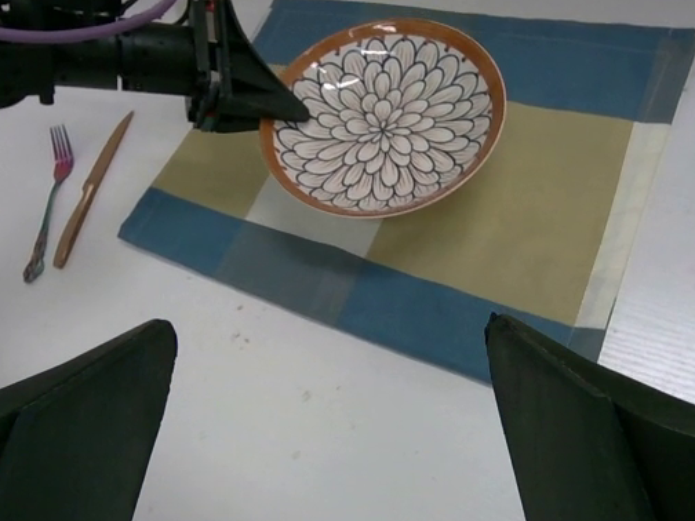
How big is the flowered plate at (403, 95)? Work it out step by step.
Actual size ≈ 20.4 cm
Opposite edges: (263, 143), (503, 95)
Size in the image = sqrt((503 - 263)^2 + (143 - 95)^2) = 245 px
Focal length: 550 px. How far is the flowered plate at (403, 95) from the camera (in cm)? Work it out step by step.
Depth = focal length * actual size / size in the image = 550 * 20.4 / 245 = 45.8 cm
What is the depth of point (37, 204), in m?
0.642
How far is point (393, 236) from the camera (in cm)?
47.6
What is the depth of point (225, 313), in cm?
49.5
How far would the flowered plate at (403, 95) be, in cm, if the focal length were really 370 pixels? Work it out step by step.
Depth = focal length * actual size / size in the image = 370 * 20.4 / 245 = 30.8 cm
